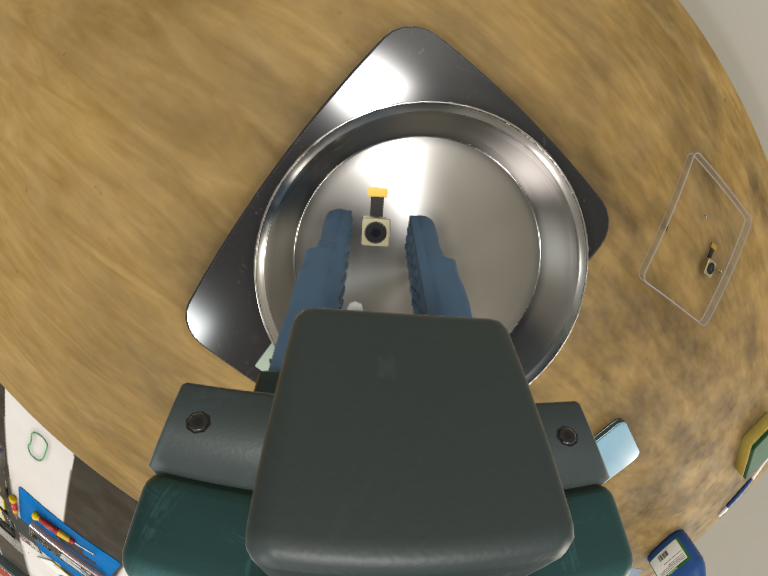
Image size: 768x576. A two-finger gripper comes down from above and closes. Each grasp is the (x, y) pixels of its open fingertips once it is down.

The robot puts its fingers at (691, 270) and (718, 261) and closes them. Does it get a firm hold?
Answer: Yes

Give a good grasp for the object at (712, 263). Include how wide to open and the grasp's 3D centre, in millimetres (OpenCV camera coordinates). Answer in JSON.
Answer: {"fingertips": [[691, 259], [717, 272]], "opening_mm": 43, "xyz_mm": [260, -18, 217]}

